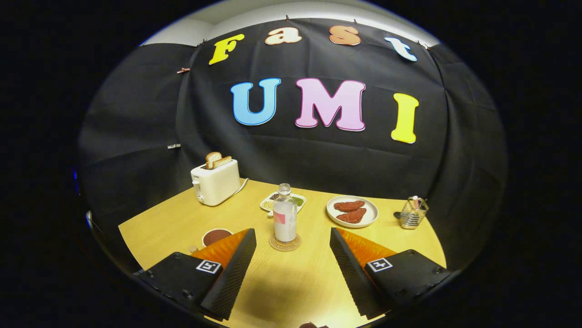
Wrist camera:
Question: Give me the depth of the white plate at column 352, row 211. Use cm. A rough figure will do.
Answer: approximately 49 cm

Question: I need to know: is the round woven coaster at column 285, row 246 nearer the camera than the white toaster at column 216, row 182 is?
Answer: yes

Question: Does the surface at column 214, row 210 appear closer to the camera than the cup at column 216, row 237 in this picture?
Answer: no

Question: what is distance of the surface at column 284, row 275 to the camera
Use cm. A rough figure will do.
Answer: approximately 25 cm

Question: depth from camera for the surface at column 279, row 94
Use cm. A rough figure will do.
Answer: approximately 67 cm

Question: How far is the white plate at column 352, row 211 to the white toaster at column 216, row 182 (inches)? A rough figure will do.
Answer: approximately 21 in

